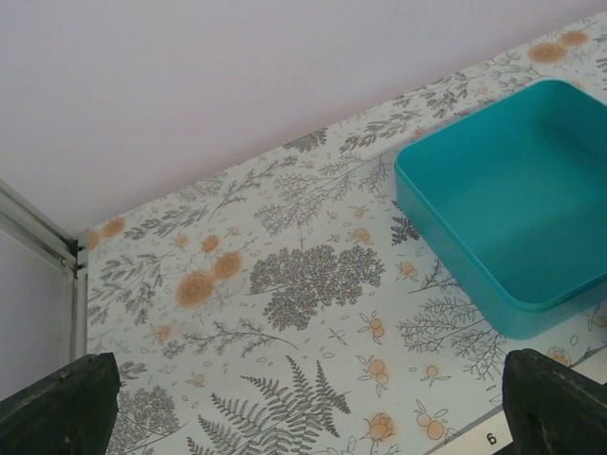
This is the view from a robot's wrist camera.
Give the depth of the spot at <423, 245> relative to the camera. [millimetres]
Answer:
Around 384 millimetres.
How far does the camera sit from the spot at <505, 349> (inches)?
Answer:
Maybe 12.4 inches.
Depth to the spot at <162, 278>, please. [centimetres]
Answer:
About 43.8 centimetres.
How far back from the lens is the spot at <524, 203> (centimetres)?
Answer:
Maybe 38.1 centimetres.
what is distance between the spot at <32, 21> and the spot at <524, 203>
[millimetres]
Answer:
About 469 millimetres apart.
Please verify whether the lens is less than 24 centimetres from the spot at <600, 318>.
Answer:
No
